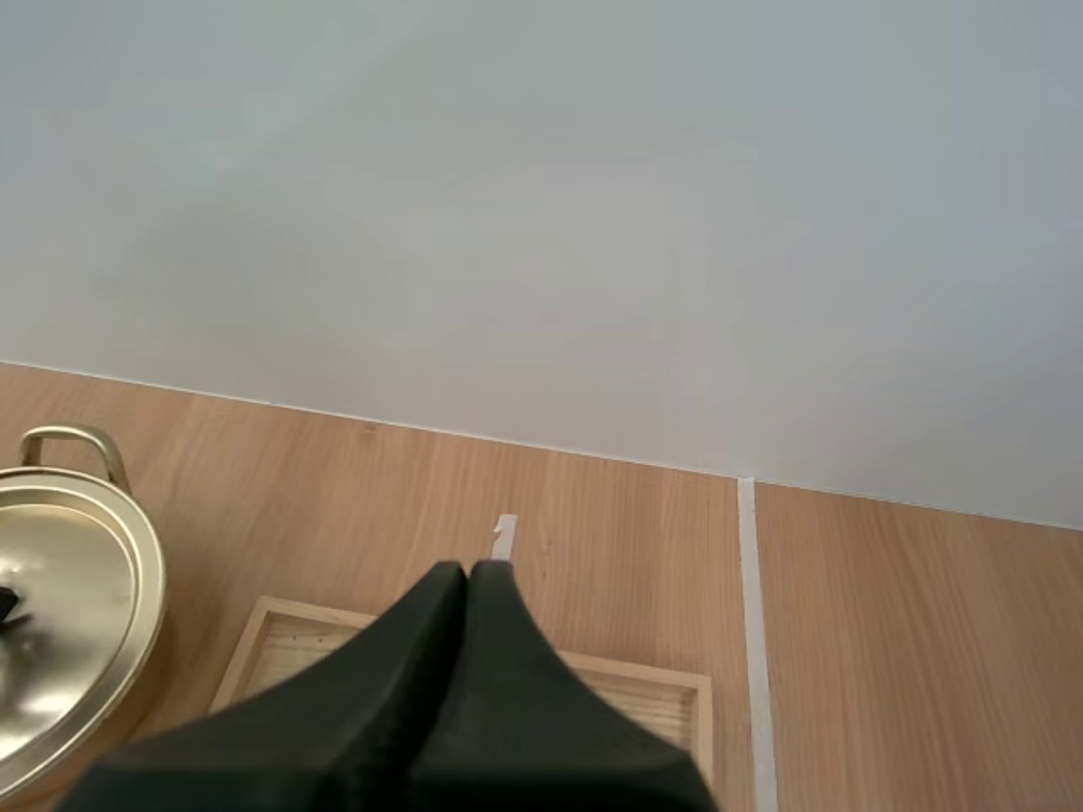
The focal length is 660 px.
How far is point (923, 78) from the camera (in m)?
0.25
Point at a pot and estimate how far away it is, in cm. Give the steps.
Position in the image: (60, 628)
Endpoints: (10, 614), (163, 614)
Size in pixels = 163 - 10 = 153 px
Real size ~ 6.9 cm
Distance from the camera = focal length * real size / size in pixels = 660 * 6.9 / 153 = 29.8 cm
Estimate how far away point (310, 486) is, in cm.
44.5
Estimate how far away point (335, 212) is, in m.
0.34
